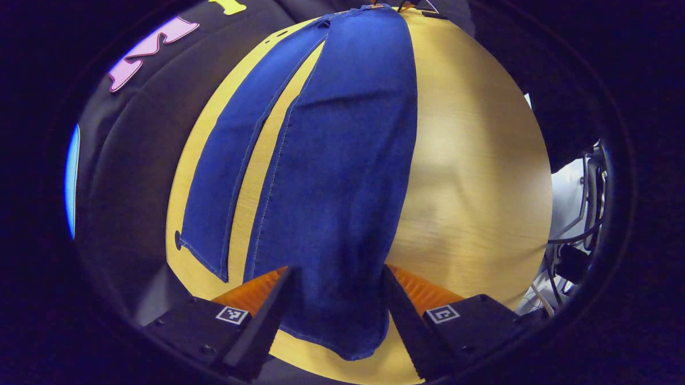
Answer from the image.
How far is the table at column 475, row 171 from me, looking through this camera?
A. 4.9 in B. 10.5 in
A.
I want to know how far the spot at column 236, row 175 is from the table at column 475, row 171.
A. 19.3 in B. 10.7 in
B.
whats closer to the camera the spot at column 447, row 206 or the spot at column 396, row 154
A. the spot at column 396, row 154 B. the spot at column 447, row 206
B.
